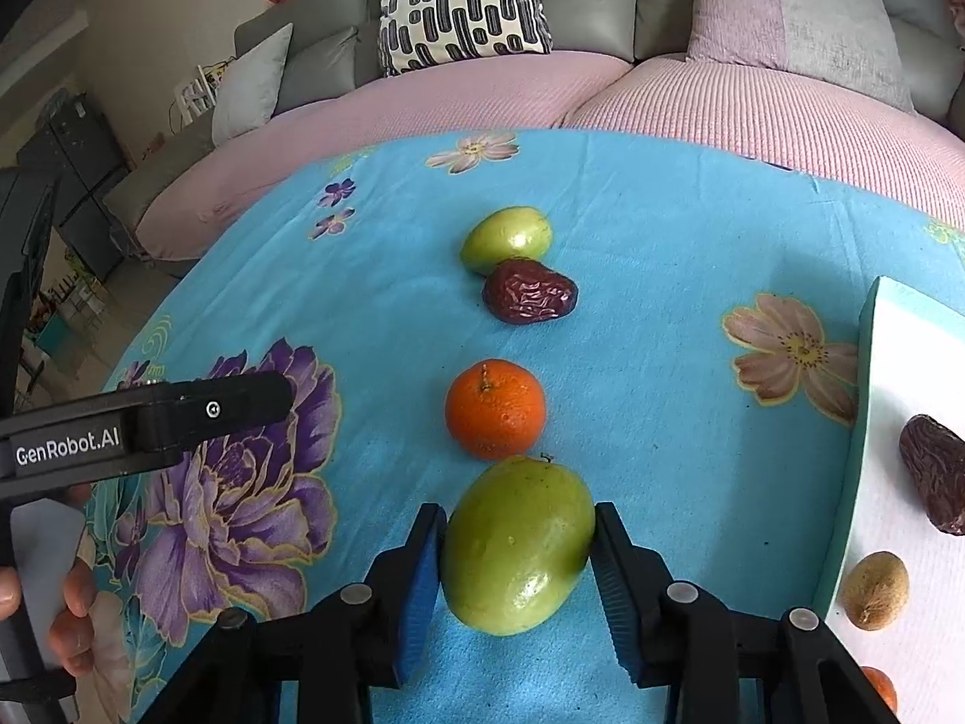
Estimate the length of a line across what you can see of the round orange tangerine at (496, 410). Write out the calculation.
Actual size ~ 3.8 cm
Edges: (444, 410), (547, 410)
Size in pixels = 547 - 444 = 103 px
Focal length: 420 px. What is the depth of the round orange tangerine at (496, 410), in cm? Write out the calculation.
Depth = focal length * actual size / size in pixels = 420 * 3.8 / 103 = 15.5 cm
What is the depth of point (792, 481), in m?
0.13
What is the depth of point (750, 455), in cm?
14.4
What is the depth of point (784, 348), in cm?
16.6
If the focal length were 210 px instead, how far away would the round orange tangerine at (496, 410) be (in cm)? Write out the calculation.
Depth = focal length * actual size / size in pixels = 210 * 3.8 / 103 = 7.7 cm
